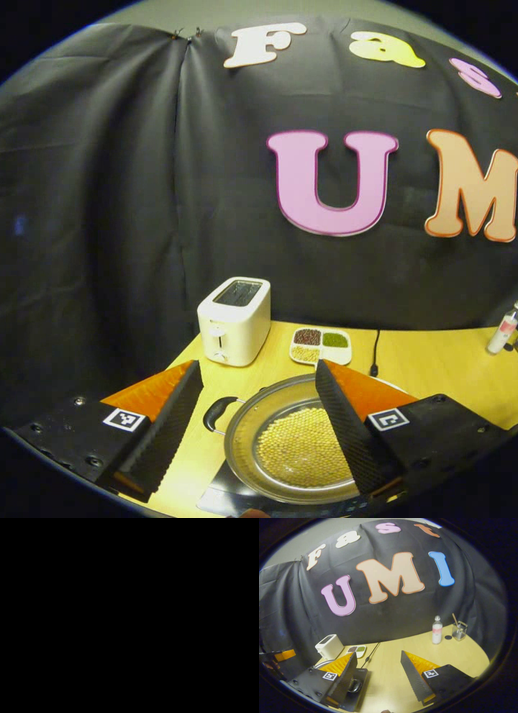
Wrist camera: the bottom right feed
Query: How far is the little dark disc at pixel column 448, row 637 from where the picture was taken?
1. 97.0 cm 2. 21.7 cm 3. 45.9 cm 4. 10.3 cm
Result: 3
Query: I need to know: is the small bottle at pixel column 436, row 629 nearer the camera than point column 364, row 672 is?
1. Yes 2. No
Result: 2
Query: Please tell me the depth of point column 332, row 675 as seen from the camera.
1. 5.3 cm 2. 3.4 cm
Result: 1
